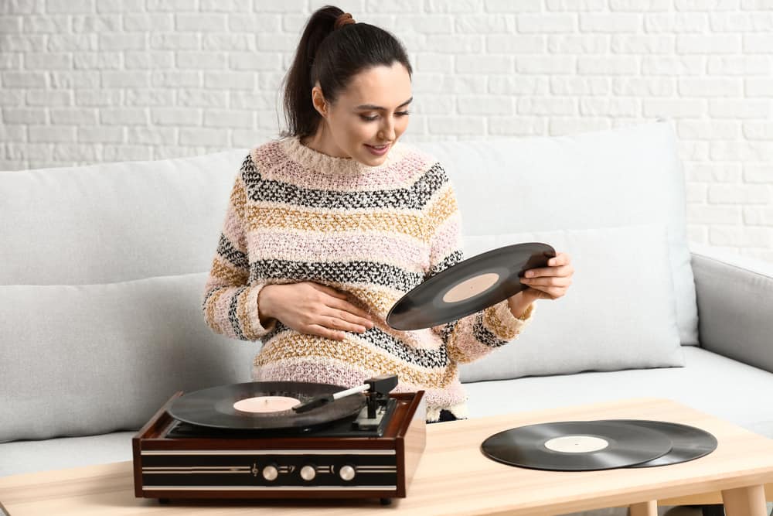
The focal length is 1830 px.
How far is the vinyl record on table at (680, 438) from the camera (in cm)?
280.1
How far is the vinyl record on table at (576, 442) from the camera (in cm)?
278.8
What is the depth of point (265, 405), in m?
2.647
